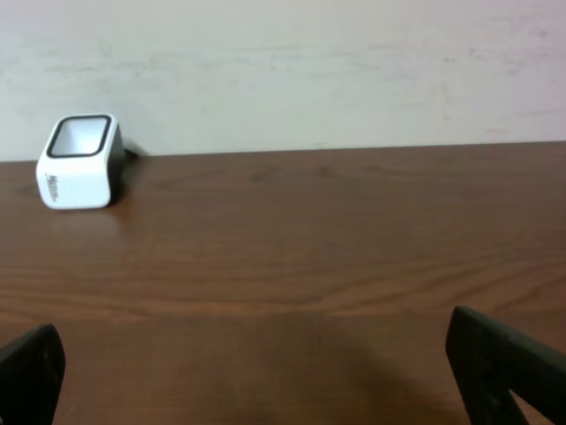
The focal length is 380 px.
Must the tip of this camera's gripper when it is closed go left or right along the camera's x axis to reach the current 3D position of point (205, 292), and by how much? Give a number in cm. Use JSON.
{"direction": "left", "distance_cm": 6.0}

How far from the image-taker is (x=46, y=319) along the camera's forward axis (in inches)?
12.11

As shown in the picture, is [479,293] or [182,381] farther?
[479,293]

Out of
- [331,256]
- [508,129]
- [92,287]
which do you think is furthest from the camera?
[508,129]

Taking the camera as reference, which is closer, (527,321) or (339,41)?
(527,321)

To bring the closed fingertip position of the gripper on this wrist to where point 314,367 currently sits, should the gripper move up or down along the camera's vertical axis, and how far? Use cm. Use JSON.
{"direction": "down", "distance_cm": 7.7}

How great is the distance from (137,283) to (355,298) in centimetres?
19.9

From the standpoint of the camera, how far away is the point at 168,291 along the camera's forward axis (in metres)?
0.341

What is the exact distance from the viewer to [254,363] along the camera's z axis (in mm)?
280

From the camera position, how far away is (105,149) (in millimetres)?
449

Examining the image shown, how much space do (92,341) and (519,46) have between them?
2.104ft

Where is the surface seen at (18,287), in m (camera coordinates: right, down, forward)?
(-0.252, 0.072, 0.339)

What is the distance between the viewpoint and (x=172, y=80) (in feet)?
1.778

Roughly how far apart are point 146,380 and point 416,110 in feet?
1.718

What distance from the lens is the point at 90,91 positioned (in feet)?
1.770

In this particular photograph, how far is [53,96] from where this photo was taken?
538 mm

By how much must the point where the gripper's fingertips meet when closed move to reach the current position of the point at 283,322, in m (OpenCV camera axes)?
(0.010, 0.055, 0.219)

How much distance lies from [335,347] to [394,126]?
41.2cm

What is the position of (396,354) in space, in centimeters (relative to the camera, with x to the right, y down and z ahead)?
(8.3, 10.5, 29.1)

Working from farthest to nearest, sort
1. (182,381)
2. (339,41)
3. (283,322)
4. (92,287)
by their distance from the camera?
(339,41), (92,287), (283,322), (182,381)

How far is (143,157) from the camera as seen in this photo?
59.2 centimetres

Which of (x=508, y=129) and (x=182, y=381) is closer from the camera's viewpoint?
(x=182, y=381)

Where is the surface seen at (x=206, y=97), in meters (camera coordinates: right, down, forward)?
(-0.114, -0.171, 0.559)

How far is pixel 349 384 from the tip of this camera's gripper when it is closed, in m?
0.201

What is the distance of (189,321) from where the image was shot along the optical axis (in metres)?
0.312

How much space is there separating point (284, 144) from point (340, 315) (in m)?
0.348

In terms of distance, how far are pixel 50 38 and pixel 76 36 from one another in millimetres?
38
